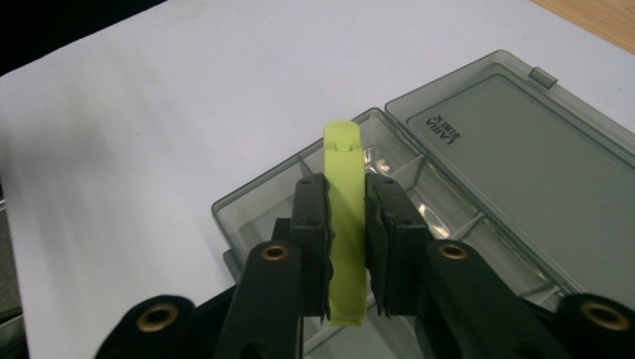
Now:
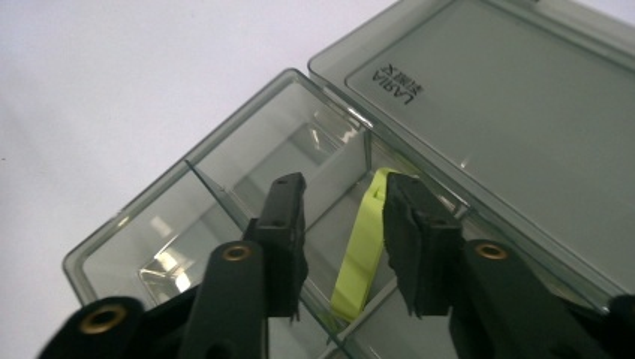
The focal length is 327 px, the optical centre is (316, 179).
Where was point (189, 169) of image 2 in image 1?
[298, 161]
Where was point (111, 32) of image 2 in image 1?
[225, 53]
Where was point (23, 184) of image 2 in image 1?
[151, 154]
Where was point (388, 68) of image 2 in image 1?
[438, 117]
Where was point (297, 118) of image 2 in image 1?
[368, 141]
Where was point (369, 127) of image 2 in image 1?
[424, 155]
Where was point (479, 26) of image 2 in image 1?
[506, 98]
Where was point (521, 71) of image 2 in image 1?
[531, 135]
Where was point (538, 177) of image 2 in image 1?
[533, 209]
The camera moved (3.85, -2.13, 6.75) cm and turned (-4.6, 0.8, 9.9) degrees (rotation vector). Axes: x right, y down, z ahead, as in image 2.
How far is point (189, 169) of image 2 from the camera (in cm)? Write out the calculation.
Match in image 1: (298, 161)
Lens distortion: small
With the camera's turn undone = (298, 161) rotated by (4.6, -0.8, -9.9) degrees = (288, 138)
Disparity in x = 288 - 189 = 99 px
Pixels from centre = 288 - 316 = -28 px
Depth = (focal length * move right - pixels from centre * move ahead) / disparity = (327 * 3.85 - (-28) * 6.75) / 99 = (1258.95 - (-189)) / 99 = 1447.95 / 99 = 14.6 cm
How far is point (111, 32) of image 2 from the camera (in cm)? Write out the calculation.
Match in image 1: (225, 53)
Lens distortion: small
With the camera's turn undone = (225, 53) rotated by (4.6, -0.8, -9.9) degrees = (194, 40)
Disparity in x = 194 - 111 = 83 px
Pixels from centre = 194 - 316 = -122 px
Depth = (focal length * move right - pixels from centre * move ahead) / disparity = (327 * 3.85 - (-122) * 6.75) / 83 = (1258.95 - (-823.5)) / 83 = 2082.45 / 83 = 25.1 cm
